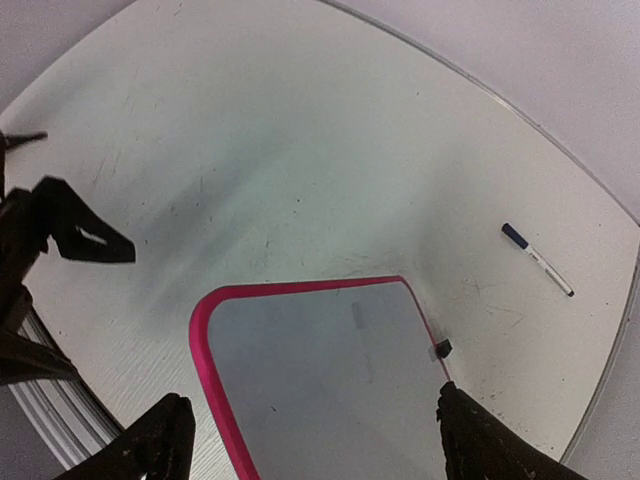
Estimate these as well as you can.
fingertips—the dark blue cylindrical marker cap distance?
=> About 40.1 centimetres
